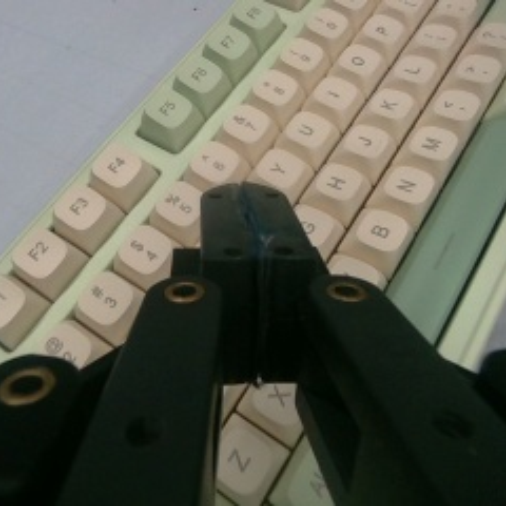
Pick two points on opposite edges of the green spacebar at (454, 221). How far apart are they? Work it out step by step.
Actual size ≈ 1.8 cm
Endpoints: (432, 210), (488, 238)
Size in pixels = √((488 − 432)² + (238 − 210)²) = 63 px
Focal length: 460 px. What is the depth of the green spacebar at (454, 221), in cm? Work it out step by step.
Distance = focal length × actual size / size in pixels = 460 × 1.8 / 63 = 13.1 cm
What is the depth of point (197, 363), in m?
0.063
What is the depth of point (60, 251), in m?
0.141
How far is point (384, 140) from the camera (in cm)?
15.0
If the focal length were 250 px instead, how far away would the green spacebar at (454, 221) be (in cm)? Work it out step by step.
Distance = focal length × actual size / size in pixels = 250 × 1.8 / 63 = 7.1 cm
